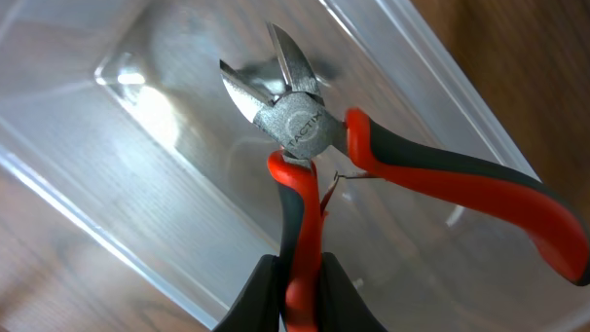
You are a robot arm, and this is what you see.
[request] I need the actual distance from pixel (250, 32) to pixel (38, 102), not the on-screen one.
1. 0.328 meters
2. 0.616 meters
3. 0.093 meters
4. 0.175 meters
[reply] 4
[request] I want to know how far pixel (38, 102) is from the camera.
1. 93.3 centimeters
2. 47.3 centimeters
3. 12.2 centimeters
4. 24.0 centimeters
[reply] 4
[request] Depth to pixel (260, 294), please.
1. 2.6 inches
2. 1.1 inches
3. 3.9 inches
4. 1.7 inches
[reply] 1
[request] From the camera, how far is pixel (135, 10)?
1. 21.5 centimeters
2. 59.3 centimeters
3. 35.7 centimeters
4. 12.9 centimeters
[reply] 1
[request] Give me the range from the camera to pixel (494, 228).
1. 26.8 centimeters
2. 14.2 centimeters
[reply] 1
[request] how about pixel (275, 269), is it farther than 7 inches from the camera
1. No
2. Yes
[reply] 1
